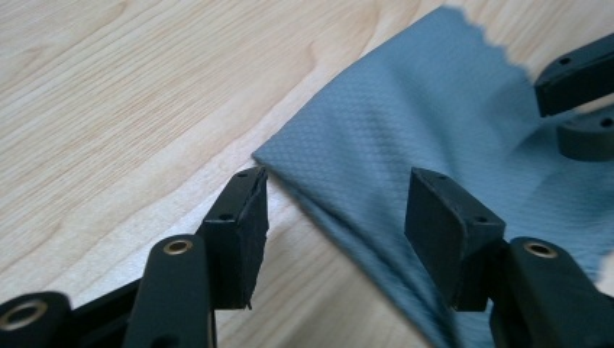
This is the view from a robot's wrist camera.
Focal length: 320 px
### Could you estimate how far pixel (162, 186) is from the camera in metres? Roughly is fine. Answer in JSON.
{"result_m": 0.13}

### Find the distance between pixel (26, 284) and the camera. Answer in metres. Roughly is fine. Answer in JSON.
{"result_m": 0.11}

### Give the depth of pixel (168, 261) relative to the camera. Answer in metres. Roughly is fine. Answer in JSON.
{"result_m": 0.06}

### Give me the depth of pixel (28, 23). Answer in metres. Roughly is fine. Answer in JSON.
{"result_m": 0.17}

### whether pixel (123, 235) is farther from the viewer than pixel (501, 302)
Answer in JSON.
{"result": true}

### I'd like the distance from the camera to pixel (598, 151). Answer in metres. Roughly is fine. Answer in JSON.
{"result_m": 0.10}

